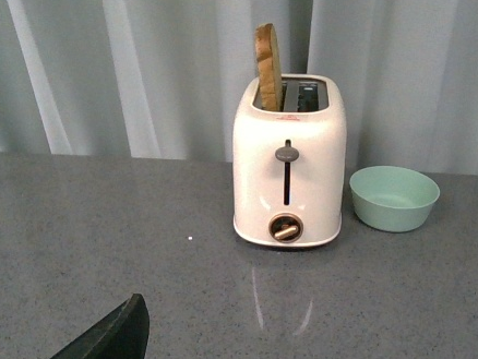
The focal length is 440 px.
Operator: my fingertips and the toaster @ (287,150), less than 75 cm apart?
Robot: yes
